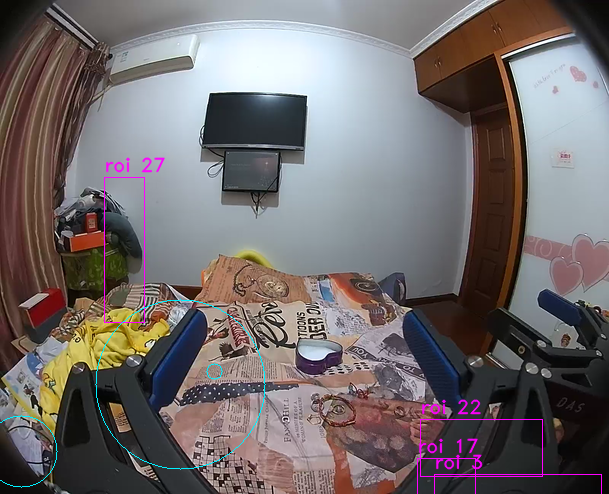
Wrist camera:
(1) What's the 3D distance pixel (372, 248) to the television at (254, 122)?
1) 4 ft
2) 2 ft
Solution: 1
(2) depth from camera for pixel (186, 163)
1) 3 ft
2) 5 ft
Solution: 2
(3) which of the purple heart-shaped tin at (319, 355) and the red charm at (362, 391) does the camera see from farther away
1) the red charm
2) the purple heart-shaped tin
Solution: 2
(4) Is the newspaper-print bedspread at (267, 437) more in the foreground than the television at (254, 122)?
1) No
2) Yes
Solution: 2
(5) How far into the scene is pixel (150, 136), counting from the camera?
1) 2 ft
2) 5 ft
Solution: 2
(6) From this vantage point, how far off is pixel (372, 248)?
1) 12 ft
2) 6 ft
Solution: 2
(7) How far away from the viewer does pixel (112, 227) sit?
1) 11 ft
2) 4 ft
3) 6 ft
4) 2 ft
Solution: 2
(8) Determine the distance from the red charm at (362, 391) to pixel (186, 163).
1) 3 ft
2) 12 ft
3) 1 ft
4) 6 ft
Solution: 4
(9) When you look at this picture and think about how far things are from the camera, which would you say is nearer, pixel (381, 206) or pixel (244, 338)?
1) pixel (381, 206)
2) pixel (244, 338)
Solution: 2
